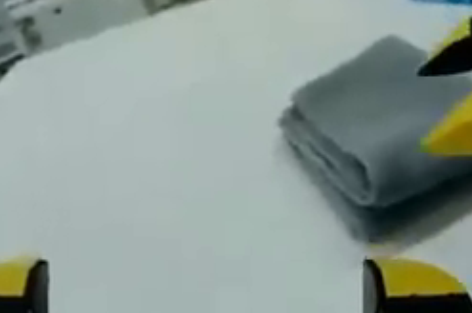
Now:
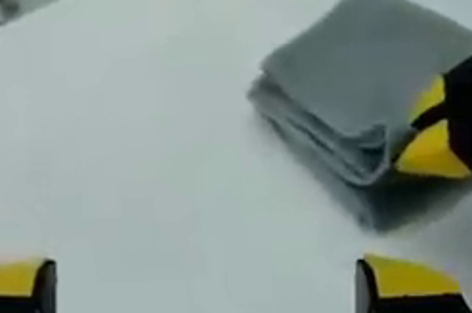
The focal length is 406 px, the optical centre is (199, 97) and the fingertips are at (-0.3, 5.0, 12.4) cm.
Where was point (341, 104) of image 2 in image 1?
[359, 133]
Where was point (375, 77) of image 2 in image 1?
[394, 112]
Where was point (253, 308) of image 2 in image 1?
out of view
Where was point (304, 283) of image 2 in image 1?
[315, 310]
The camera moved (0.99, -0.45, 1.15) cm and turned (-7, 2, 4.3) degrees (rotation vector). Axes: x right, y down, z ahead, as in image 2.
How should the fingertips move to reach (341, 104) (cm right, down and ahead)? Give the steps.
In image 1: (359, 133)
Lens distortion: too large to triangulate
Depth: about 26.9 cm
Right of the camera: about 9.8 cm
Down from the camera: about 0.5 cm
Offset = (right, down, depth) - fingertips = (9.8, 0.5, 26.9) - (-0.3, 5.0, 12.4) = (10.1, -4.5, 14.5) cm
Would closing now pinch that exact spot? no
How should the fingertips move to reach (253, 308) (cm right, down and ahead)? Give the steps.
In image 1: out of view, so can't triangulate
Depth: about 20.9 cm
Right of the camera: about 3.1 cm
Down from the camera: about 12.1 cm
Offset = (right, down, depth) - fingertips = (3.1, 12.1, 20.9) - (-0.3, 5.0, 12.4) = (3.4, 7.1, 8.5) cm
Would closing now pinch that exact spot? no
